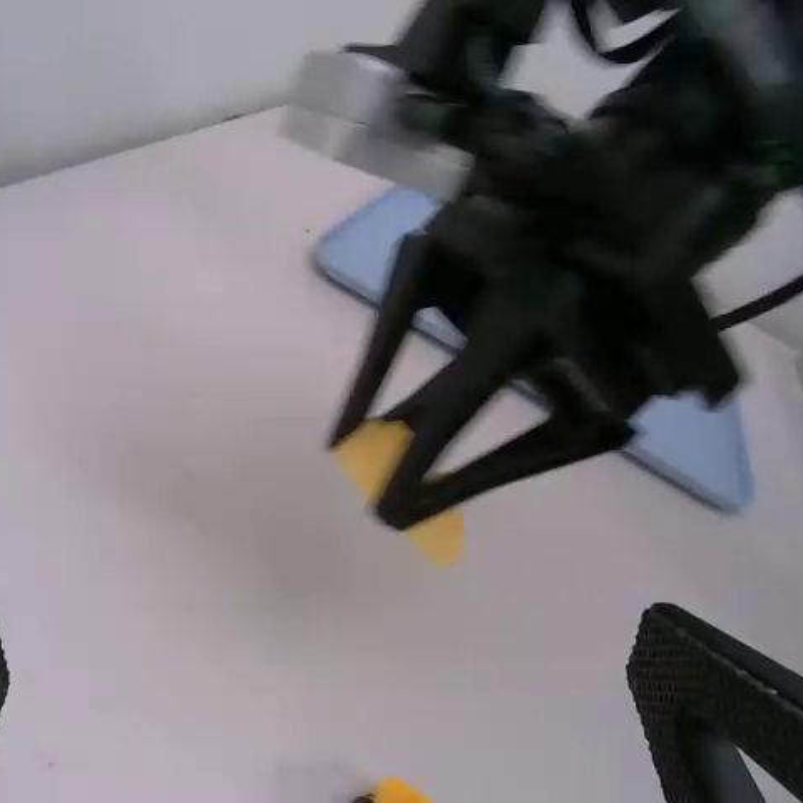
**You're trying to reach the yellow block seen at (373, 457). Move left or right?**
right

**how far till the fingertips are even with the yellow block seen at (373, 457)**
The yellow block seen at (373, 457): 4.8 inches.

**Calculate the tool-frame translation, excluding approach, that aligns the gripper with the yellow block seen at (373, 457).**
It's 0.7 inches right and 1.6 inches down in the gripper's frame.

